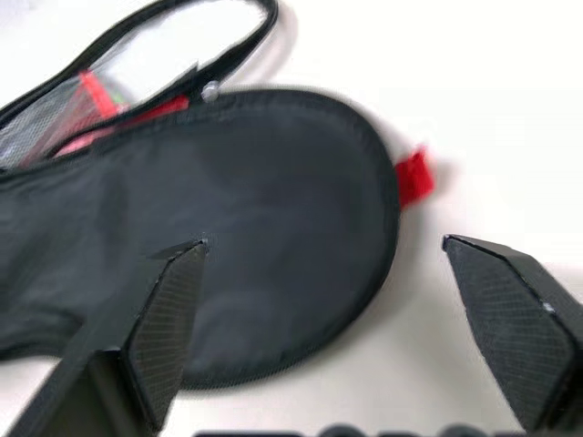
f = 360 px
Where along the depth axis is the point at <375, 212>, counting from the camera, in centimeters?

Roughly 15.1 cm.

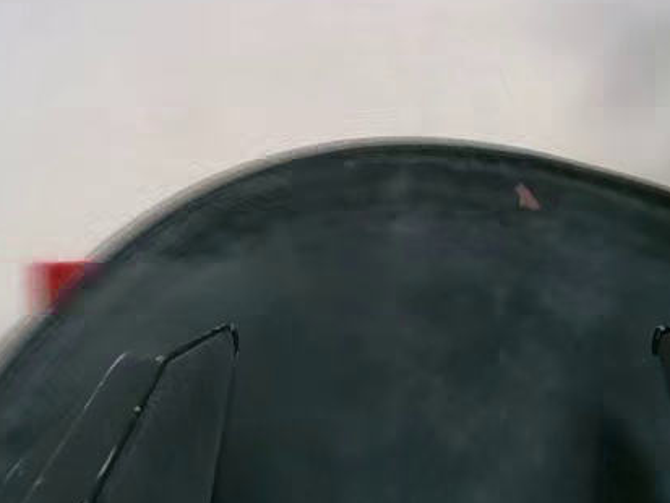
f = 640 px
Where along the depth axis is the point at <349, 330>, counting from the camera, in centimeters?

Roughly 14.0 cm.

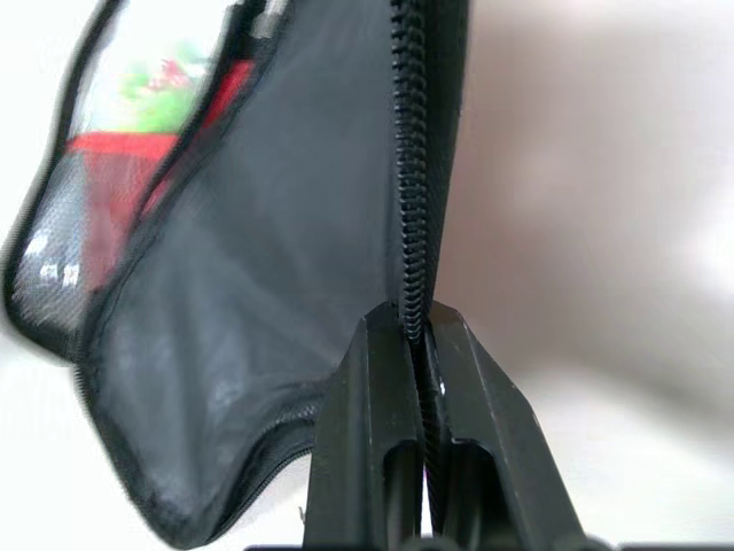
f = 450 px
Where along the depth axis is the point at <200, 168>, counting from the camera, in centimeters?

Roughly 18.3 cm.

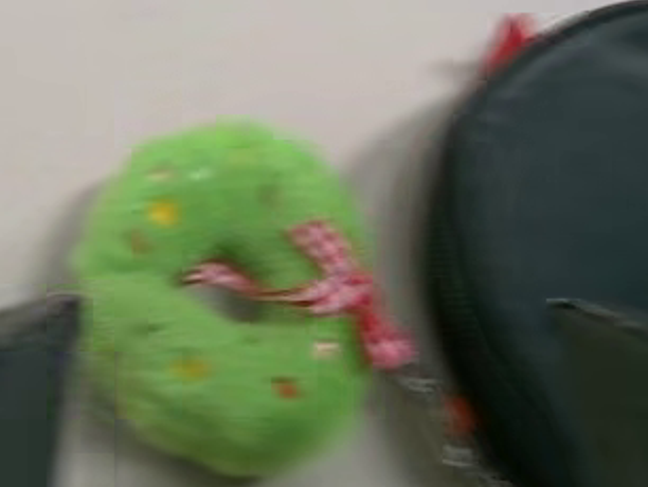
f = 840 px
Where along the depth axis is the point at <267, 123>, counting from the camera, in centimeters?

Roughly 18.5 cm.

